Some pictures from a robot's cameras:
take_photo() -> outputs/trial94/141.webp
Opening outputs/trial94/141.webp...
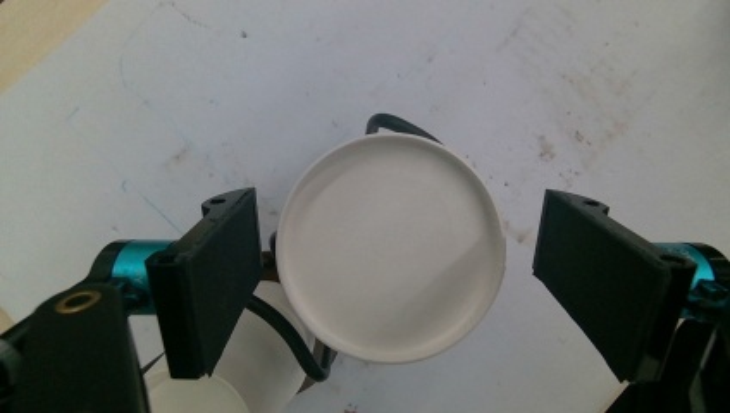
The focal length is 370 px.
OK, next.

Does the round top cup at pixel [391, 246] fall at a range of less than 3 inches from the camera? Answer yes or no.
No.
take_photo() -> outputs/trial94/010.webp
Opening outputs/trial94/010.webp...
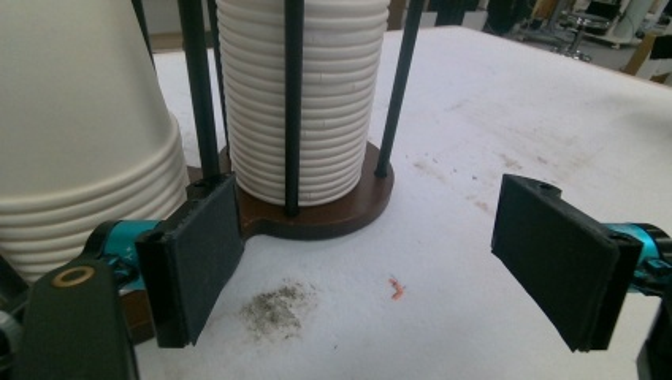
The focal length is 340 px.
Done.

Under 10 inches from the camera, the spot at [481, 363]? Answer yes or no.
Yes.
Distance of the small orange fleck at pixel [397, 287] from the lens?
6.2 inches.
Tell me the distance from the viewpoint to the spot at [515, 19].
140.6 inches.
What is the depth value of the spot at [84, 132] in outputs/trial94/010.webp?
3.8 inches.
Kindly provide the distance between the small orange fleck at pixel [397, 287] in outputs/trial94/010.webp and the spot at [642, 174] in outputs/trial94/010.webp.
9.8 inches.
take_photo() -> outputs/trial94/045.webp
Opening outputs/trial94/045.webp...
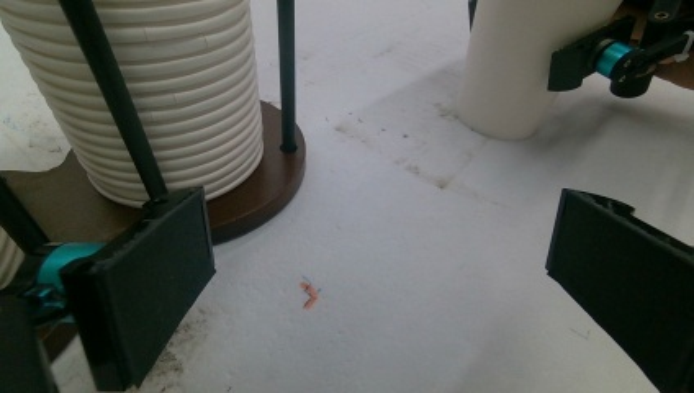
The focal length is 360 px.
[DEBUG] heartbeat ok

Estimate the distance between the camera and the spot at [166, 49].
4.1 inches.
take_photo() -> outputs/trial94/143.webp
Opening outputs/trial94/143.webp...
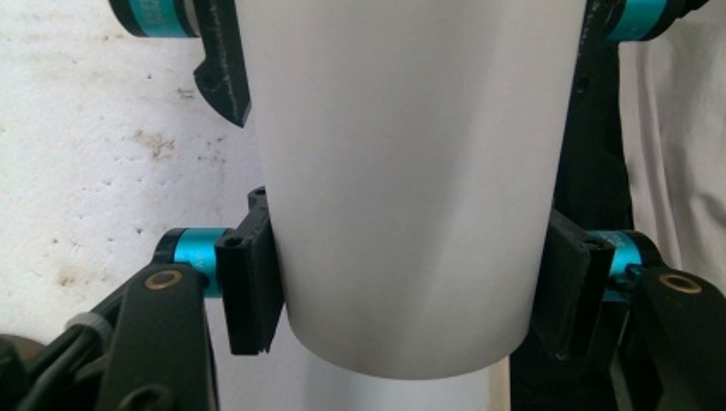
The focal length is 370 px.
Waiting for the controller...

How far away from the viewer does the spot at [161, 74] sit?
7.7 inches.
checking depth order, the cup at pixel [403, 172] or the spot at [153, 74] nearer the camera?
The cup at pixel [403, 172].
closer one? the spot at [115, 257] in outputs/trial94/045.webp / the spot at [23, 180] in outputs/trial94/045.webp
The spot at [115, 257] in outputs/trial94/045.webp.
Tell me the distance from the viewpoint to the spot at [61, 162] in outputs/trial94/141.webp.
11.0 inches.
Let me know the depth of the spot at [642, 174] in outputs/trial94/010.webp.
10.6 inches.
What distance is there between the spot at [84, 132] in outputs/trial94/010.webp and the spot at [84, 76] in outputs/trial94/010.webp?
0.6 inches.
